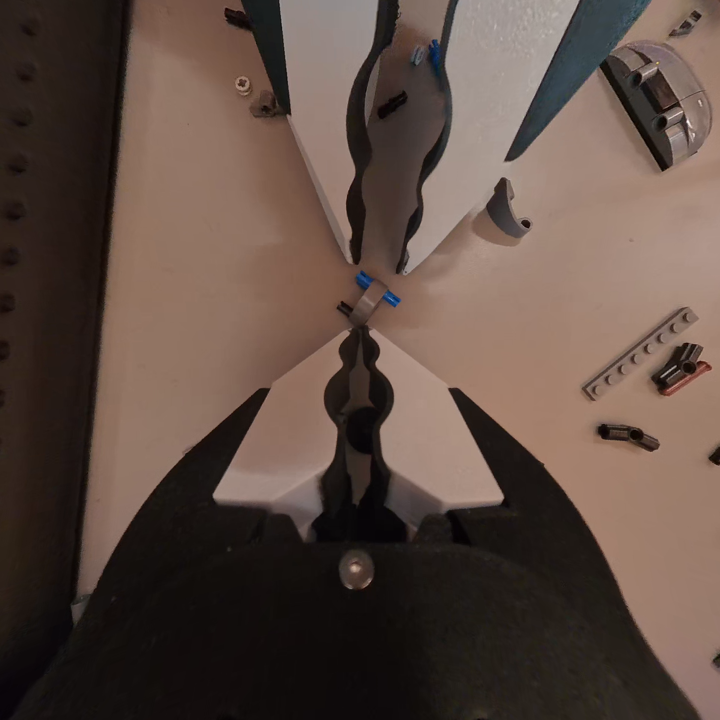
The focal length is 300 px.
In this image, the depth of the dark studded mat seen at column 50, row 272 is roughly 0.144 metres.
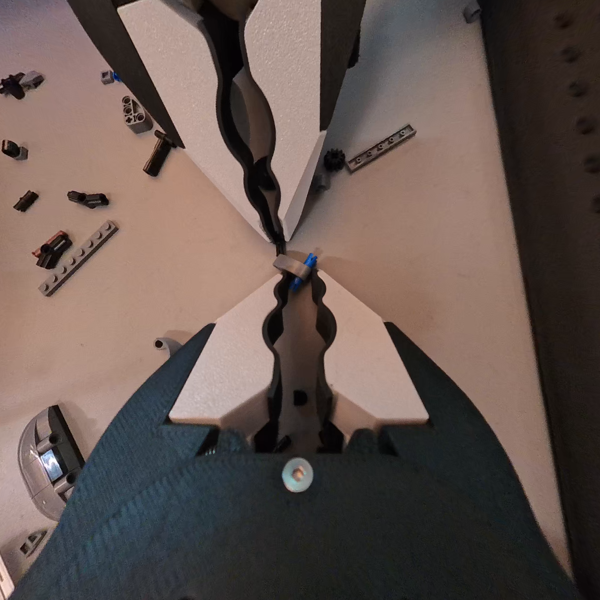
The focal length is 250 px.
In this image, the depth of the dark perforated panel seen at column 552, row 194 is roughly 0.133 metres.
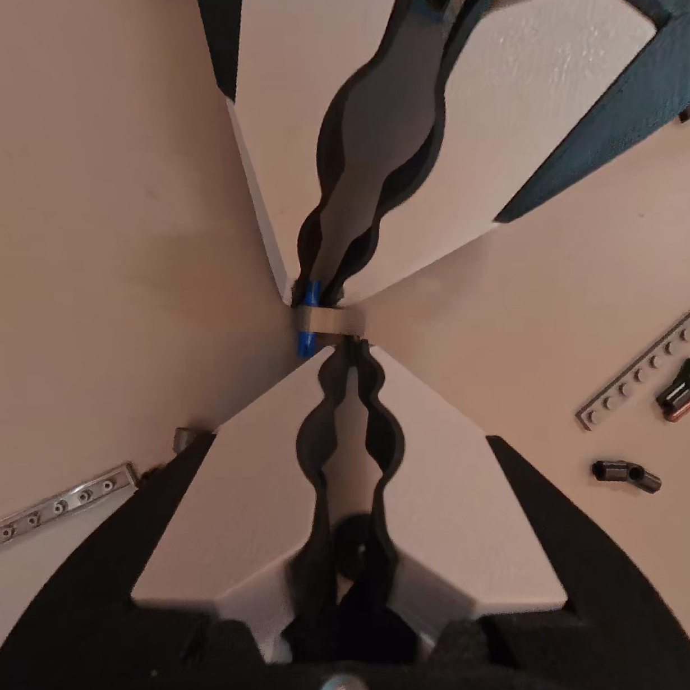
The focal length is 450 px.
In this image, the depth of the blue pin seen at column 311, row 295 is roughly 0.143 metres.
